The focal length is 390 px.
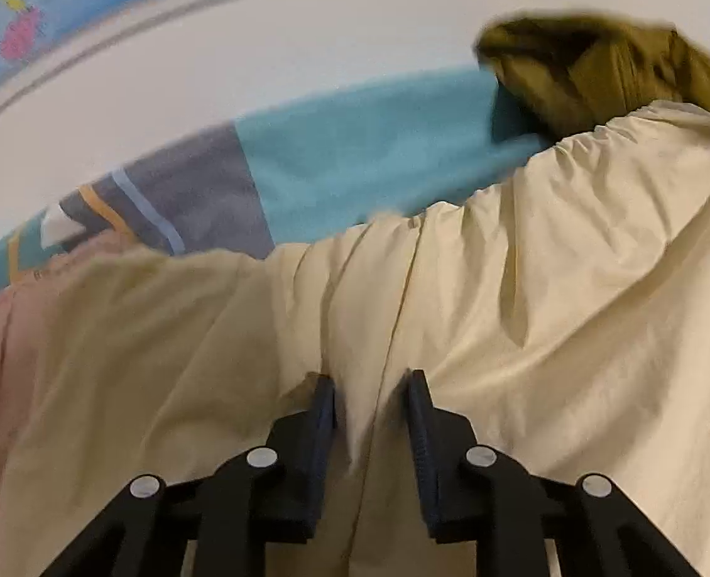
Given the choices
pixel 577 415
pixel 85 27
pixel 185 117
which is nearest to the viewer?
pixel 577 415

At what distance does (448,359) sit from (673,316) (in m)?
0.10

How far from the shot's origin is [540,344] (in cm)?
12.6

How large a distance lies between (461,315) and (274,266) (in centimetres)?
7.4

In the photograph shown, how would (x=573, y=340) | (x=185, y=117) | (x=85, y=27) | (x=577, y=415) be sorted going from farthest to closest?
(x=185, y=117)
(x=85, y=27)
(x=573, y=340)
(x=577, y=415)

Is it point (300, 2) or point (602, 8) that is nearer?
point (300, 2)

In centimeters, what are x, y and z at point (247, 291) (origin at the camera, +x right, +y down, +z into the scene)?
(-4.1, 0.1, 14.3)

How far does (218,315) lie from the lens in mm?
138

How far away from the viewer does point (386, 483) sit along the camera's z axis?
0.10 meters

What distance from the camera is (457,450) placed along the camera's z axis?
84mm

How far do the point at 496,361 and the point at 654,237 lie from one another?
0.329 ft

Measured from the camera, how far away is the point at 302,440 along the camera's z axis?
88 millimetres

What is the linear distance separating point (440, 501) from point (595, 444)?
0.227 ft

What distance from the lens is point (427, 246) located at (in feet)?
0.47

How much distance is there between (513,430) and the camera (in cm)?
11.0

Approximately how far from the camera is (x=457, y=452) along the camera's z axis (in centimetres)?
8.3

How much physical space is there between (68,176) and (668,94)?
459mm

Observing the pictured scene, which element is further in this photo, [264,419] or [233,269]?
[233,269]

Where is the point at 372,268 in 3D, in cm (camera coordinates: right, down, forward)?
(0.6, -0.7, 13.9)

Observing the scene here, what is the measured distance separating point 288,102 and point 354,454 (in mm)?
232

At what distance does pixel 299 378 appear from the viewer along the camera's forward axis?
0.407 ft

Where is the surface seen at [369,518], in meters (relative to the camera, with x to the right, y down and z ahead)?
(0.004, 0.069, 0.101)

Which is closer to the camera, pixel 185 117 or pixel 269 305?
pixel 269 305
